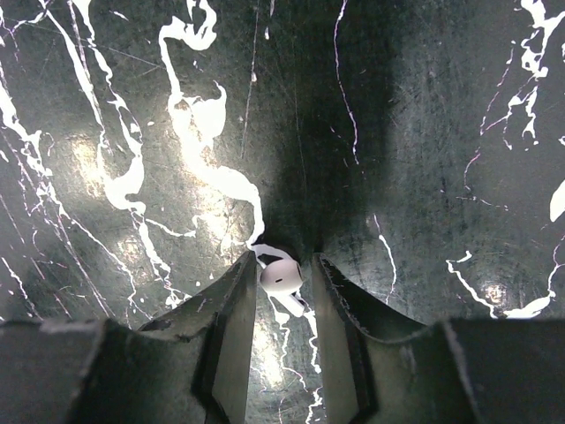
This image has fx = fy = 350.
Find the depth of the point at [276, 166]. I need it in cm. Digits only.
14
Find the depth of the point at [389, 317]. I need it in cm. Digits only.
8
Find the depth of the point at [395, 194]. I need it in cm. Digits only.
14
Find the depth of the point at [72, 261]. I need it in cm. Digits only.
16
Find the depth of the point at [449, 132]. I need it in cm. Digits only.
12
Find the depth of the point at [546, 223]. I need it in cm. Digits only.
14
